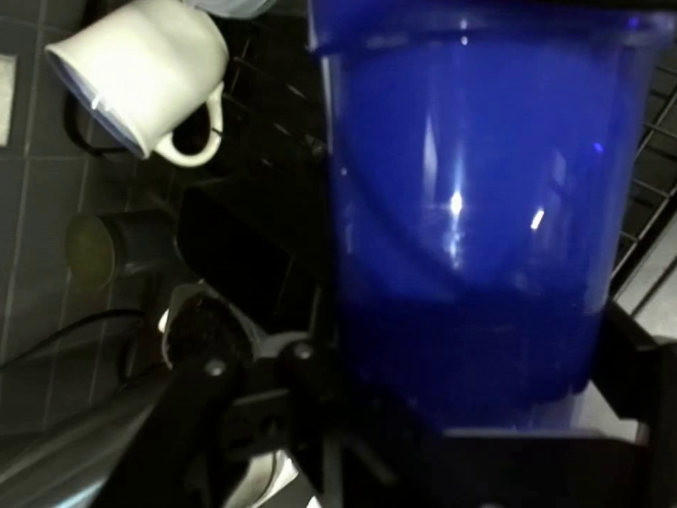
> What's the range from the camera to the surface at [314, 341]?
0.125 m.
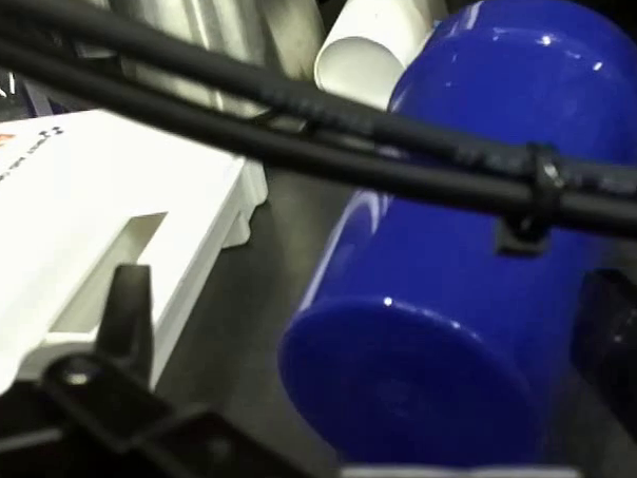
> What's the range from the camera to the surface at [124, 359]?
0.121 m.
